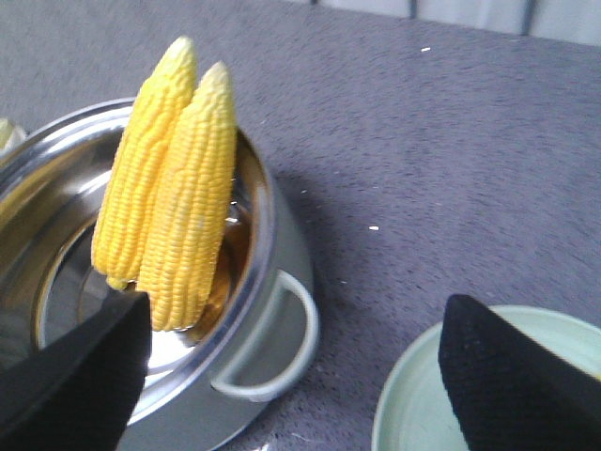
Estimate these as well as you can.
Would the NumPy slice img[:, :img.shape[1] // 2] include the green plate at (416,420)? no
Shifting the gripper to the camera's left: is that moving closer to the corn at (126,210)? yes
